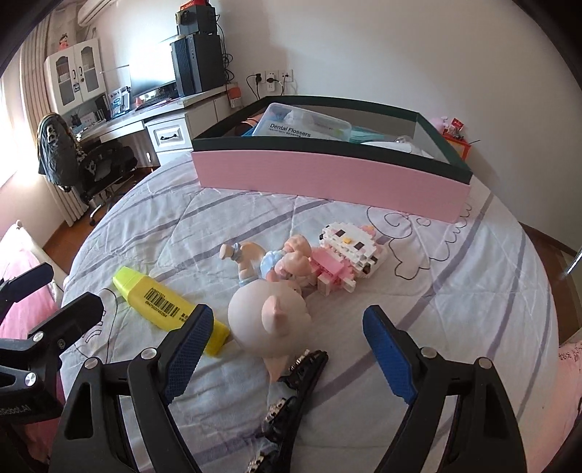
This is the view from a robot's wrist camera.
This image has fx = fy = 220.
Which is at a greater distance from the camera, point (x=241, y=302) or point (x=182, y=282)?
point (x=182, y=282)
Which is at a greater distance from the camera, point (x=223, y=295) or point (x=191, y=125)?
point (x=191, y=125)
Which is at a greater distance from the camera, point (x=364, y=194) or point (x=394, y=376)?
point (x=364, y=194)
Estimate the camera's range to point (x=290, y=192). Write numbers in words.
twenty-one centimetres
